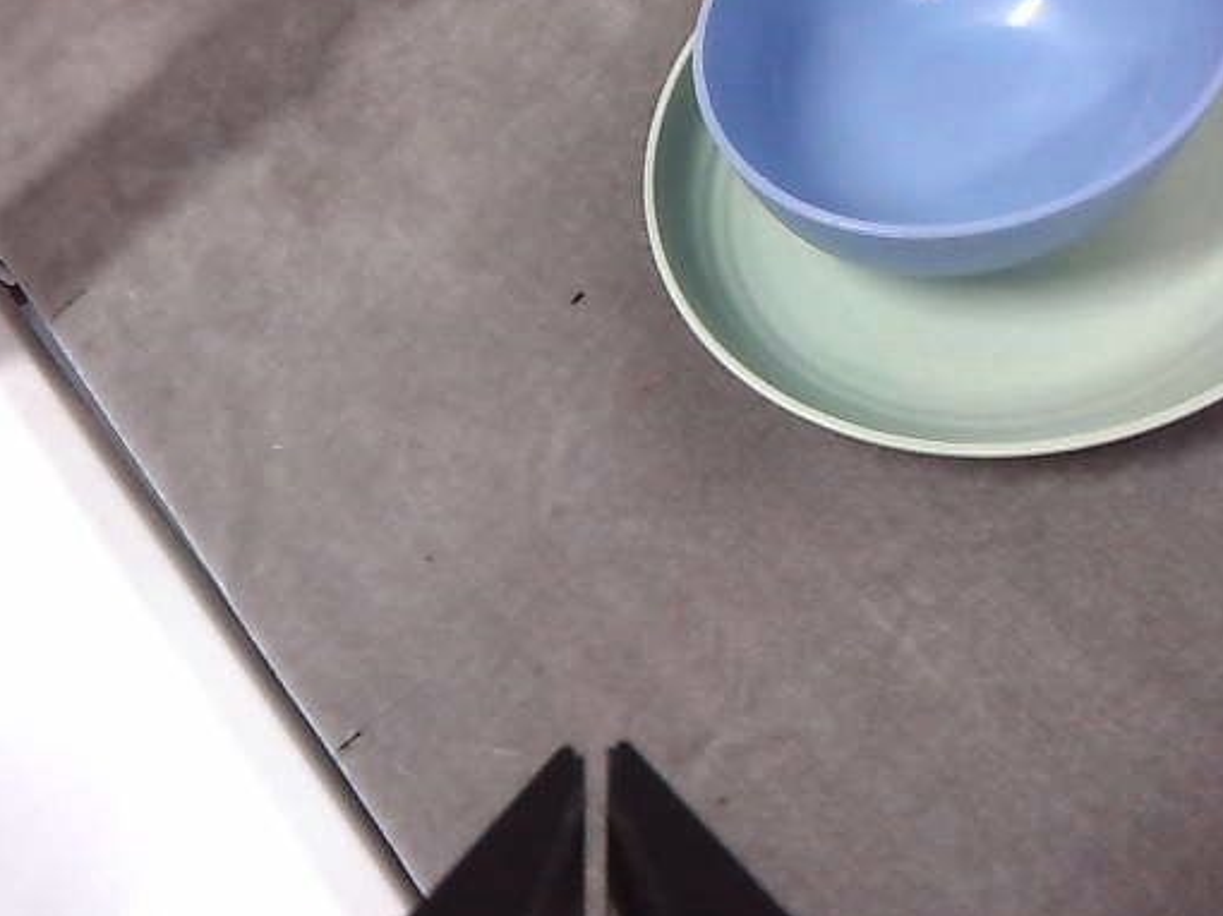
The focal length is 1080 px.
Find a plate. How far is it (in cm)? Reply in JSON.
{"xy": [931, 358], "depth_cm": 31.1}
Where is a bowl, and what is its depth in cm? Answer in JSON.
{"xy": [972, 99], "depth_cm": 31.9}
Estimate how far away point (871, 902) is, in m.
0.271
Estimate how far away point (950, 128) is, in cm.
31.9
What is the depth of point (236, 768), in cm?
33.7
